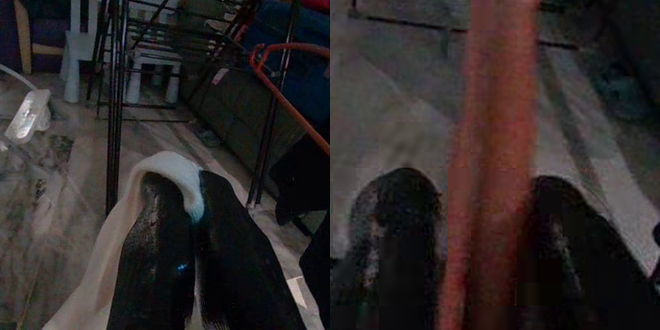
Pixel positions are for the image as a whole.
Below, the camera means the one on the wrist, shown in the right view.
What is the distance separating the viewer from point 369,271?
67mm

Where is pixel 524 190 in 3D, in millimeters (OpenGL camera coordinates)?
(4, -4, -83)

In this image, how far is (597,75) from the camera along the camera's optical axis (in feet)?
4.077

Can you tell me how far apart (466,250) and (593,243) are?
17 millimetres

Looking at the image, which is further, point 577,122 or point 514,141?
point 577,122

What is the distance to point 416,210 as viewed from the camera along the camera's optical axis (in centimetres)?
7.8

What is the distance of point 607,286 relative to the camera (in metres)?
0.070

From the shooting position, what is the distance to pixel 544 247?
0.254 ft

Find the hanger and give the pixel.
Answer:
[491, 133]

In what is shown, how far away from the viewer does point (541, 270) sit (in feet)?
0.256

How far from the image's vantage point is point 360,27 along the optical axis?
1163 mm

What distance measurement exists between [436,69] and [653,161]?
0.446m

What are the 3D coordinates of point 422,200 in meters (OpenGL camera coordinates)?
(-0.010, -0.005, -0.080)

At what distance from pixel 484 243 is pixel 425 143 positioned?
3.056 feet

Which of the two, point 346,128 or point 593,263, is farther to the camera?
point 346,128

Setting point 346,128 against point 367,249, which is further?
point 346,128

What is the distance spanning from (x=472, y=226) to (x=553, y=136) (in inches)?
40.49

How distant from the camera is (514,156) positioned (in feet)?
0.270
